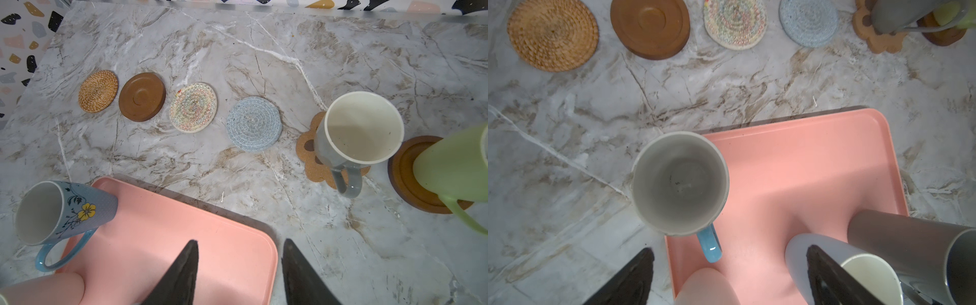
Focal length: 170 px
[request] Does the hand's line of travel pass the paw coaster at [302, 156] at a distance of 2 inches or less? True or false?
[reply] False.
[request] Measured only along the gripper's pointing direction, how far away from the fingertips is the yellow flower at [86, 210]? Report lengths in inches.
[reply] ~5.5 inches.
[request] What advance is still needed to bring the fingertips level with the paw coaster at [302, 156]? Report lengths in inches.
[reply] ~7.9 inches.
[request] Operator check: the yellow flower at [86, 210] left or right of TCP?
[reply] Left.
